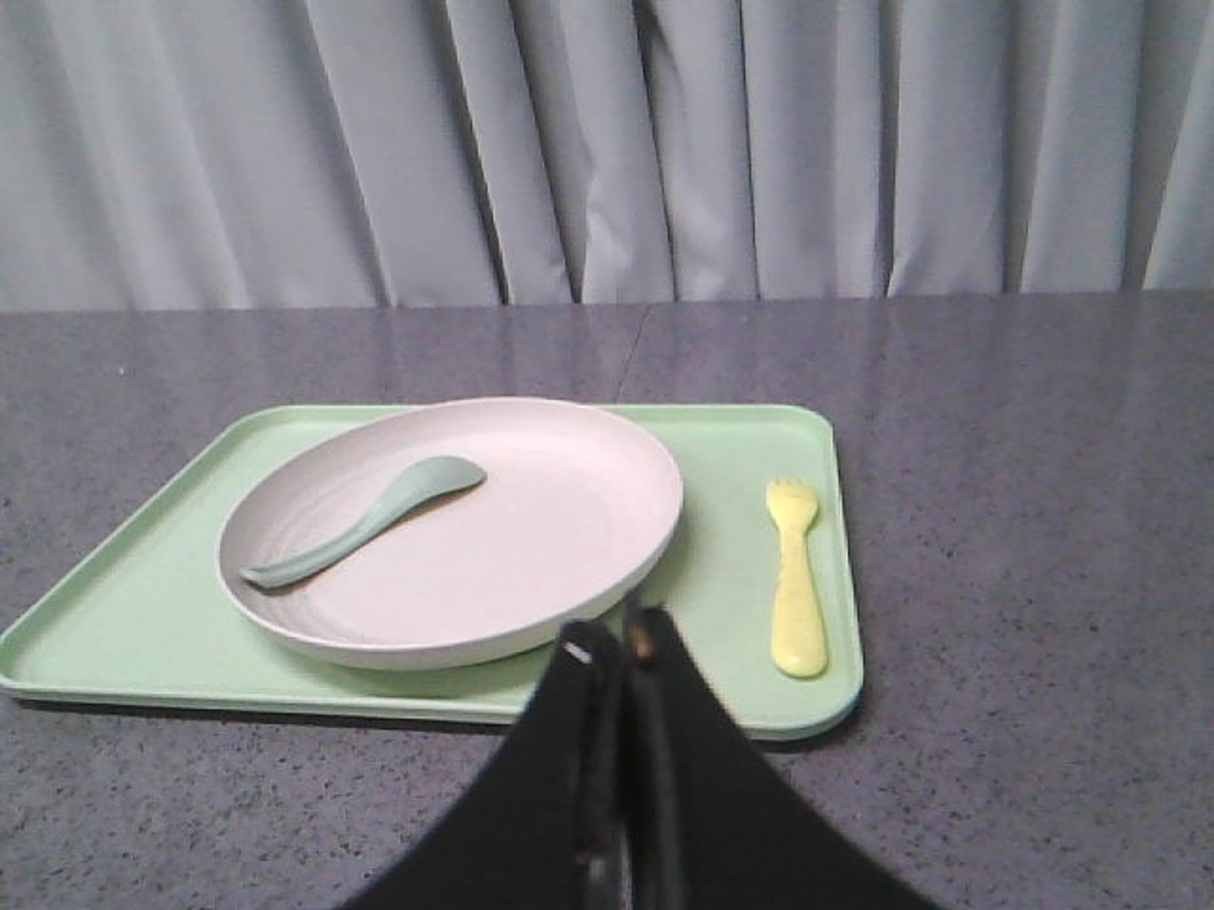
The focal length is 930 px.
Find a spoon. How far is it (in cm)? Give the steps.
Location: (372, 522)
Edge pixels: (248, 584), (469, 461)
Size in pixels = sqrt((469 - 248)^2 + (584 - 461)^2) = 253 px
Real size ≈ 13.7 cm
Depth = focal length * real size / size in pixels = 930 * 13.7 / 253 = 50.4 cm
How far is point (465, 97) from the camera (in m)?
0.752
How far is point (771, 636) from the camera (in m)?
0.398
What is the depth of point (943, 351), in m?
0.654
